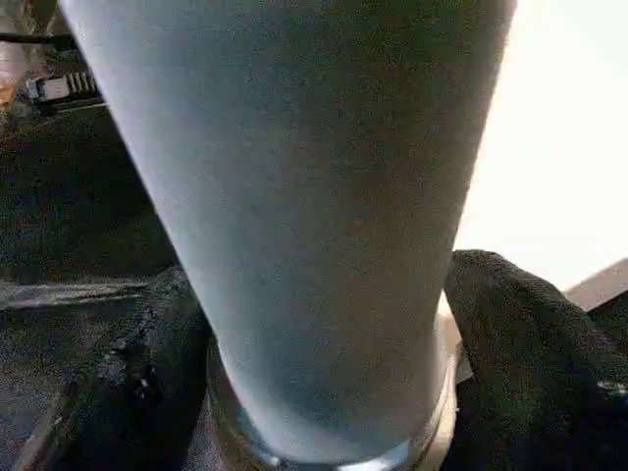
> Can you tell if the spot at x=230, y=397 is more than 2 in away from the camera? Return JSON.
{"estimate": true}
